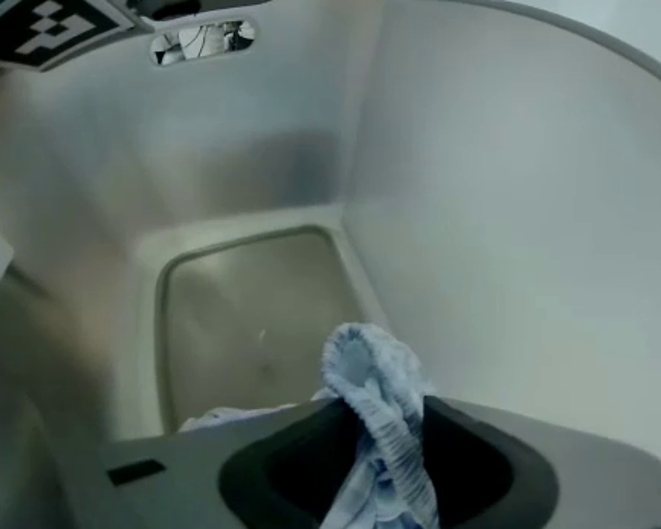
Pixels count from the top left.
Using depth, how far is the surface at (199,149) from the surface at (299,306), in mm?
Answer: 180
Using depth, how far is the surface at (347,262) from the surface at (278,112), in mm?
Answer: 165
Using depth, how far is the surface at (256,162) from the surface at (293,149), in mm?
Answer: 39
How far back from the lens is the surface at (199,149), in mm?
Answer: 204
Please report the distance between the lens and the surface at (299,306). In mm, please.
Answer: 231
